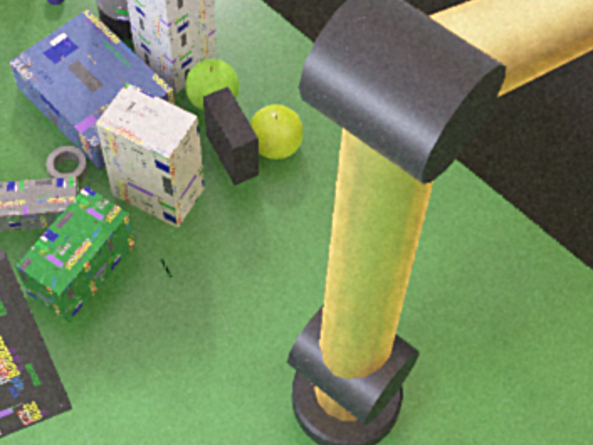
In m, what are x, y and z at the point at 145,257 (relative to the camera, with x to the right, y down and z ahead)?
(-0.177, 0.041, 1.393)

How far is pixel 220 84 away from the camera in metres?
1.439

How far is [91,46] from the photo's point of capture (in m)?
1.461

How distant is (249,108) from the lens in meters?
1.492

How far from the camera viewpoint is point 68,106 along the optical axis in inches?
55.87

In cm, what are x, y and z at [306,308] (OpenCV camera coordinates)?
(1.2, 9.9, 136.8)

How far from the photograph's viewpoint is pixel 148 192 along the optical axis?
1367mm

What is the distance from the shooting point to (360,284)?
96.5 cm

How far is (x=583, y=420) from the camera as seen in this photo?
131.3 centimetres

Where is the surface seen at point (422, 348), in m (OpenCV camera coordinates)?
(0.143, 0.143, 1.348)

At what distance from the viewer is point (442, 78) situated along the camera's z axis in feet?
2.338

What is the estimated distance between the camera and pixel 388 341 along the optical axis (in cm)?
110.2
